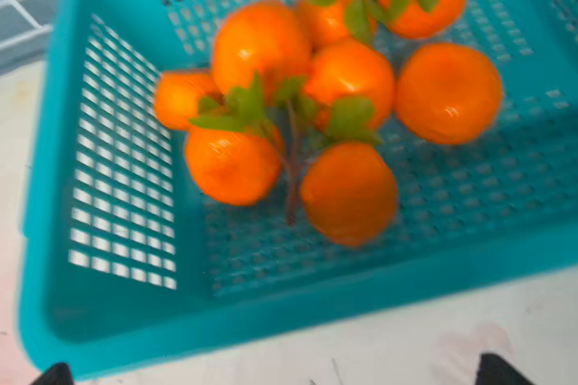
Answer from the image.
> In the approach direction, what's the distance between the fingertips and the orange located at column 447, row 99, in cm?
16.6 cm
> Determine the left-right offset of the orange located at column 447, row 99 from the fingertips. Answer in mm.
Right by 109 mm
